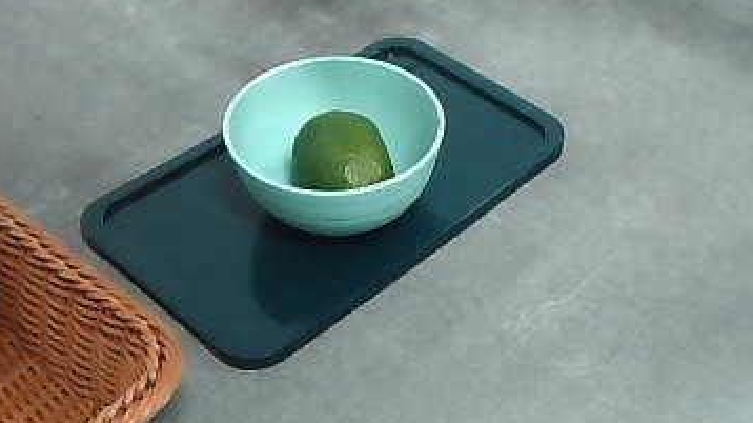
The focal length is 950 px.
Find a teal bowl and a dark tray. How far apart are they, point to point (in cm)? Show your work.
Teal bowl: at (270, 110), depth ≈ 54.7 cm
Dark tray: at (255, 285), depth ≈ 51.8 cm
Gap across the image ≈ 10.2 cm
Depth gap = 54.7 − 51.8 = 2.9 cm
Total distance = √(gap across the image² + depth gap²) = √(10.2² + 2.9²) = 10.6 cm
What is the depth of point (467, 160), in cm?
58.6
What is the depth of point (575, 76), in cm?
64.6
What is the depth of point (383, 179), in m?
0.527
